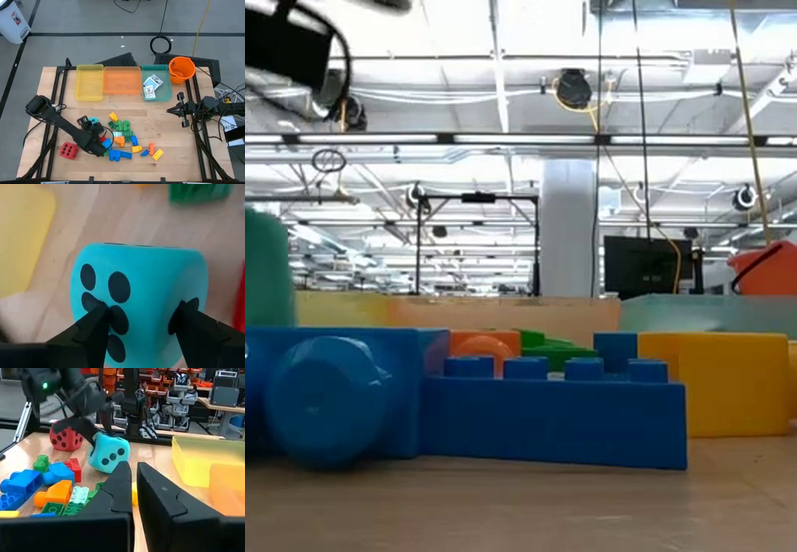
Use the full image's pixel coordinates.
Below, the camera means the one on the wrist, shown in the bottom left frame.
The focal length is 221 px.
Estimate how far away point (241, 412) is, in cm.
214.0
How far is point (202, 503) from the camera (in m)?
0.065
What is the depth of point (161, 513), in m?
0.067
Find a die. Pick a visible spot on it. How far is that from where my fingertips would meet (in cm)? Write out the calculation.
Where the fingertips would meet: at (135, 470), depth ≈ 10.9 cm
Die: at (108, 452), depth ≈ 51.2 cm
Ahead = object depth − fingertip depth = 51.2 − 10.9 = 40.3 cm
Right of the fingertips ≈ -2.5 cm
Down from the fingertips ≈ 2.5 cm
Total distance = √(ahead² + right² + down²) = √(40.3² + (-2.5)² + 2.5²) = 40.5 cm
